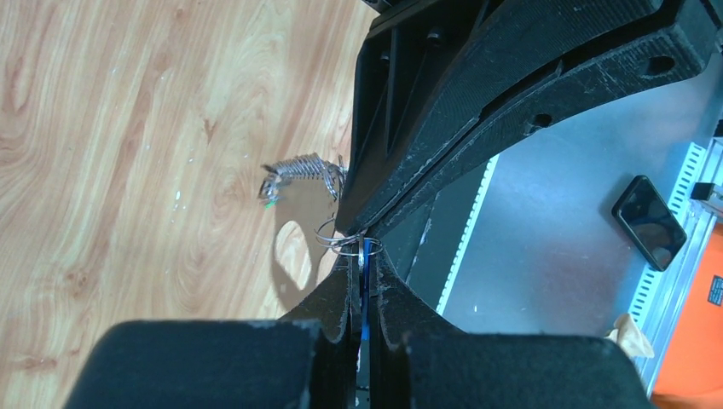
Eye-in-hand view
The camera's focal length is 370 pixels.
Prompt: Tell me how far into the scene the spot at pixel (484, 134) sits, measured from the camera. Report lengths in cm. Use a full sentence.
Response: The estimated depth of the spot at pixel (484, 134) from the camera is 12.0 cm.

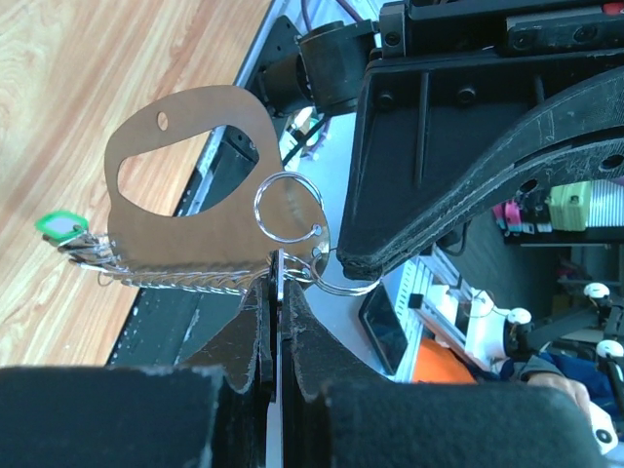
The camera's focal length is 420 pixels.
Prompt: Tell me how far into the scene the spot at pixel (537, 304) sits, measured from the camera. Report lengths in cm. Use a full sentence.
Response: The estimated depth of the spot at pixel (537, 304) from the camera is 566.5 cm.

